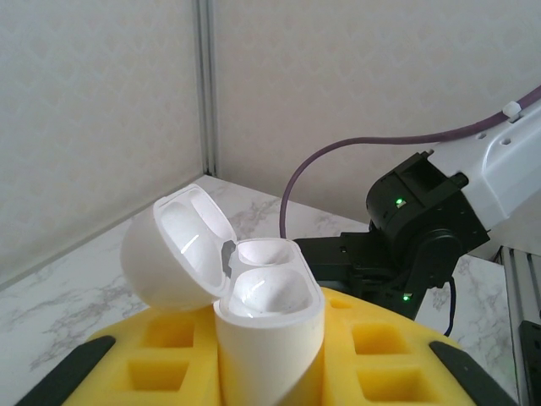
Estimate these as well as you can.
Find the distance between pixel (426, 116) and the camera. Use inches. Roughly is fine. 25
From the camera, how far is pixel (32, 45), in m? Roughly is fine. 0.48
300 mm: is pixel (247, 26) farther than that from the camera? Yes.
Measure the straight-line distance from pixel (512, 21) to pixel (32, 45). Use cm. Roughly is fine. 74
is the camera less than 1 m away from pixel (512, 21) Yes.
